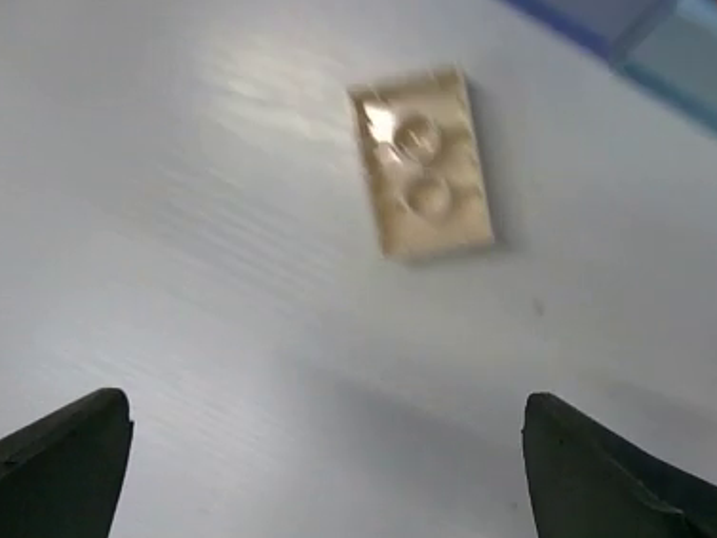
Input: Could you tell me how far apart point 681,485 and point 198,80 really are?
Output: Somewhere around 17.9 centimeters.
Input: In this picture, how far from the camera is point 206,217?
Output: Maybe 22.9 centimeters.
Input: Between point 681,485 and point 166,267, what's closest to the camera?
Output: Going with point 681,485.
Input: Determine whether point 276,61 is located at a distance greater than 40 centimeters from the camera.
Output: no
Input: Estimate depth: point 198,80.
Output: Maybe 22.5 centimeters.
Input: Estimate the camera's range to point 227,500.
Output: Its depth is about 23.8 centimeters.
